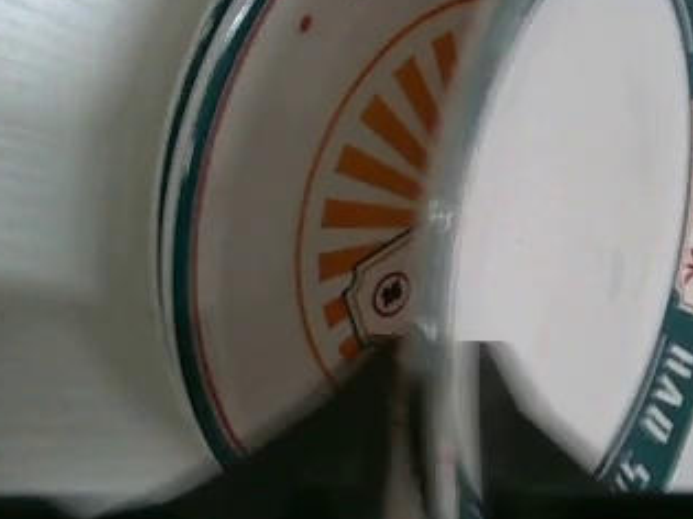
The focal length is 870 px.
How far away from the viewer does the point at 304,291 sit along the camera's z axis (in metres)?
0.193

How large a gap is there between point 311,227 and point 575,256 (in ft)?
0.276

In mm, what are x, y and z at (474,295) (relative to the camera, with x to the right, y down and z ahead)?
(32, 9, 214)

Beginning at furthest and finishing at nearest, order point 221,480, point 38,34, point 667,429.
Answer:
point 667,429 > point 38,34 > point 221,480

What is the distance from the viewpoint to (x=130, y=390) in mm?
184

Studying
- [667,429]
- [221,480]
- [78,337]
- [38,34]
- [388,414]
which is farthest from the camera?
[667,429]

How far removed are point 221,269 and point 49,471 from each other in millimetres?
53

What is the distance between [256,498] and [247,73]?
98 mm

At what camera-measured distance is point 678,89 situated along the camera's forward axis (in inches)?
9.15

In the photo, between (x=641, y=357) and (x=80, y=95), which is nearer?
(x=80, y=95)

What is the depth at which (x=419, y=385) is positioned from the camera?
130 mm

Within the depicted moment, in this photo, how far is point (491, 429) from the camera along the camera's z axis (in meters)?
0.099

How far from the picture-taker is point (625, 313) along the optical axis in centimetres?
25.2

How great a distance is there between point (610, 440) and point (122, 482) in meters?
0.141

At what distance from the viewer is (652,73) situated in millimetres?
225

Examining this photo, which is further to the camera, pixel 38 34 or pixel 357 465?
pixel 38 34

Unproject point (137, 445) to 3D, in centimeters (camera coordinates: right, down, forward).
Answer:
(-4.3, 3.9, 19.0)

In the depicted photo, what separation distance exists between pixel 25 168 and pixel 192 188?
1.12 inches

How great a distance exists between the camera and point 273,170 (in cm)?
17.6

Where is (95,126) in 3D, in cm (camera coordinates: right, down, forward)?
(-4.5, -2.4, 16.3)

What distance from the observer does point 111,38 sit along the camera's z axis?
6.29 inches

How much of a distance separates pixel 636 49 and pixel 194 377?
13.9 centimetres
